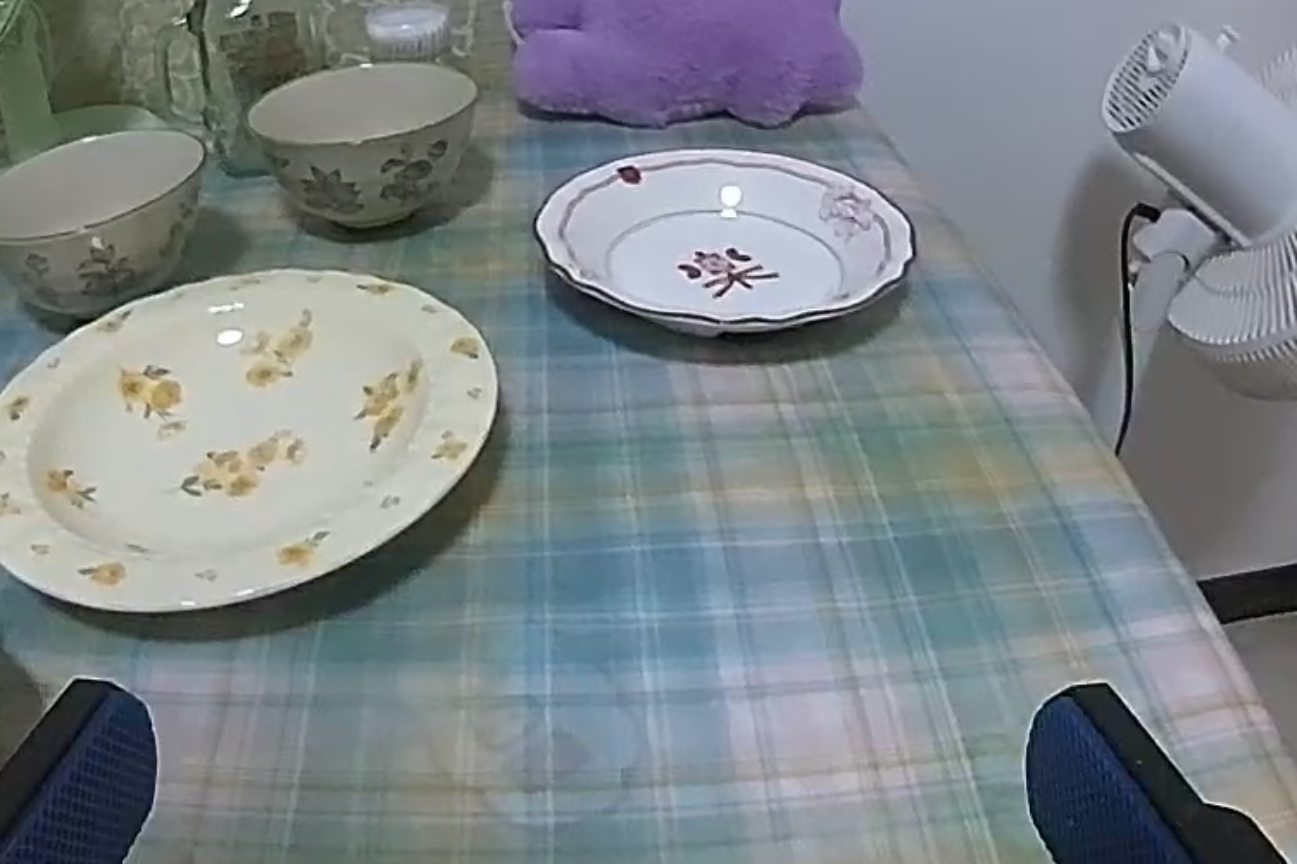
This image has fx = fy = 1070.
Vertical direction in the photo, the purple plush toy to the pink-flowered plate at pixel [687, 240]: down.
toward the purple plush toy, the camera-relative depth direction for the yellow-flowered plate at pixel [218, 442]: farther
Carrying the purple plush toy to the large bowl at pixel [361, 145] means a horizontal move to the left in the frame.
For horizontal centring in the image, the yellow-flowered plate at pixel [218, 442] has to move to the right.
the on-screen vertical direction for getting the purple plush toy to the yellow-flowered plate at pixel [218, 442] is down
